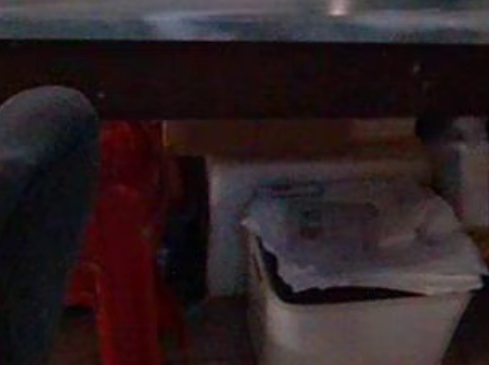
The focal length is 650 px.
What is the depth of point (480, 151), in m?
1.04
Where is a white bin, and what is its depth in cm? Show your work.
Position in the image: (335, 346)
Opposite edges: (249, 309), (442, 360)
Size in pixels = sqrt((442 - 249)^2 + (360 - 309)^2) = 200 px
Physical size ≈ 31.9 cm
Depth = focal length * physical size / size in pixels = 650 * 31.9 / 200 = 103.7 cm
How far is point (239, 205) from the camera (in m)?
1.04
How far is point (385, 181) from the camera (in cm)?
105.0
